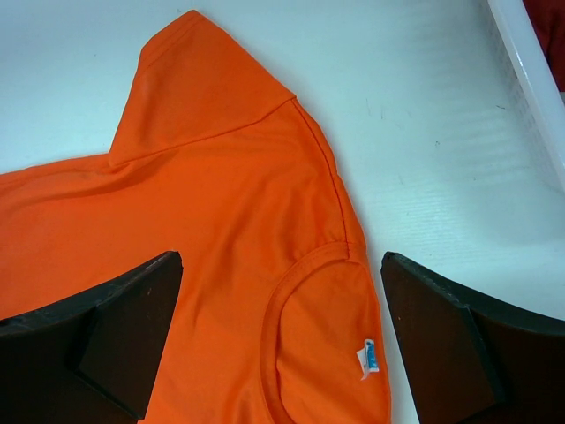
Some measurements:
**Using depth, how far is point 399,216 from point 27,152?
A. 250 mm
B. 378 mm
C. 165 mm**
B. 378 mm

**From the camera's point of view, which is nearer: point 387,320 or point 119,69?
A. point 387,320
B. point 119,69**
A. point 387,320

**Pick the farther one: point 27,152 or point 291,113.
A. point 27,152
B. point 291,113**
A. point 27,152

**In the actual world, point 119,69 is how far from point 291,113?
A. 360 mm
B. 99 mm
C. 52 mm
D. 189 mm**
D. 189 mm

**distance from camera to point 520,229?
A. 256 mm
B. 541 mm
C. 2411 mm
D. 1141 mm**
A. 256 mm

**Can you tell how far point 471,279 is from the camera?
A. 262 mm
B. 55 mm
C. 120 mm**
A. 262 mm

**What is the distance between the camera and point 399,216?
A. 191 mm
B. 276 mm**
B. 276 mm

